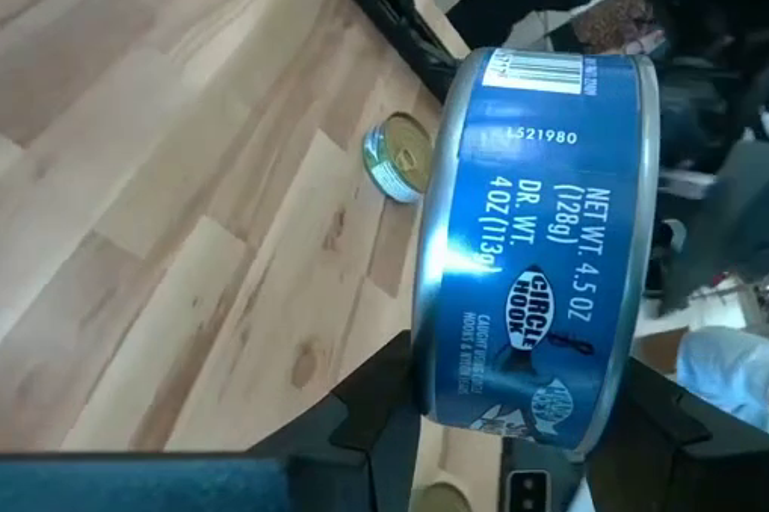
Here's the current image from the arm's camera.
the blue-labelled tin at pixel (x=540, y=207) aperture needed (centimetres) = 3.5
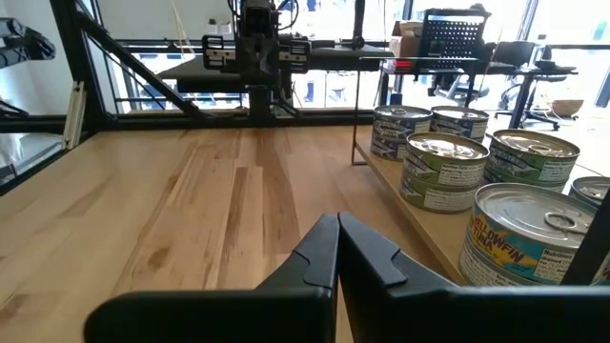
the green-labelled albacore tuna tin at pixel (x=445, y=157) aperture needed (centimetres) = 7.7
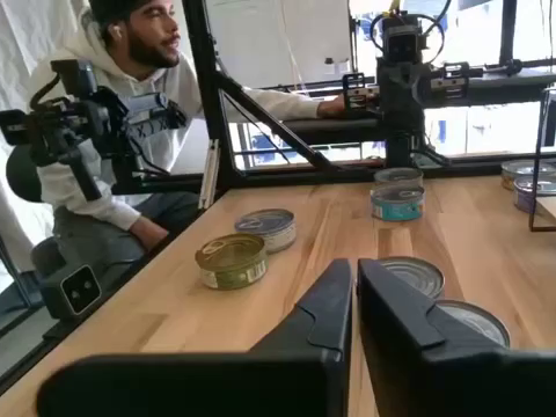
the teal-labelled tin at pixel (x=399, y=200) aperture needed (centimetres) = 7.6
